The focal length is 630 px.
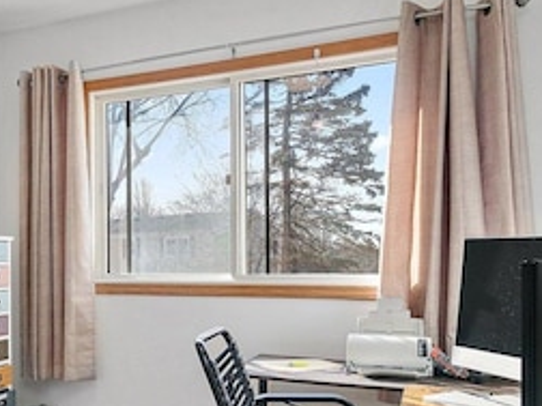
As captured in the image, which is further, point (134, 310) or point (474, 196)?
point (134, 310)

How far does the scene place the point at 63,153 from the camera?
330cm

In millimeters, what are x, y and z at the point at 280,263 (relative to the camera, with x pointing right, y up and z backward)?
(28, -303, -3172)

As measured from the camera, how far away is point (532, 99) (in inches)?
115

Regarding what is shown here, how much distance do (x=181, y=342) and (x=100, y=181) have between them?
1.02 metres

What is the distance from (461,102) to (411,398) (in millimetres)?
1272

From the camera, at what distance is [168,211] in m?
3.36

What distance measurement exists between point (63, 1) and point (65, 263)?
1379 mm

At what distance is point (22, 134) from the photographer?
3341 mm

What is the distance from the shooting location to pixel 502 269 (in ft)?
6.92

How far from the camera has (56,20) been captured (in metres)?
3.47

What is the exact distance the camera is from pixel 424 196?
2808 millimetres

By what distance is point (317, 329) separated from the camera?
9.89 feet

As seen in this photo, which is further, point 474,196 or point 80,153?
point 80,153

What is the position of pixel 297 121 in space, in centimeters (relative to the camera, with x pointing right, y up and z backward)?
(10, 39, -322)

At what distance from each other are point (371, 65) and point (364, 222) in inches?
28.5

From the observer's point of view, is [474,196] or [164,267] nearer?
[474,196]

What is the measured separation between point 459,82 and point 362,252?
814 millimetres

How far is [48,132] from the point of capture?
10.8ft

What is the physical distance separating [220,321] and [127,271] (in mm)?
631

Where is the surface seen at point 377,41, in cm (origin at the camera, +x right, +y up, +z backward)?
(43, 71, -307)
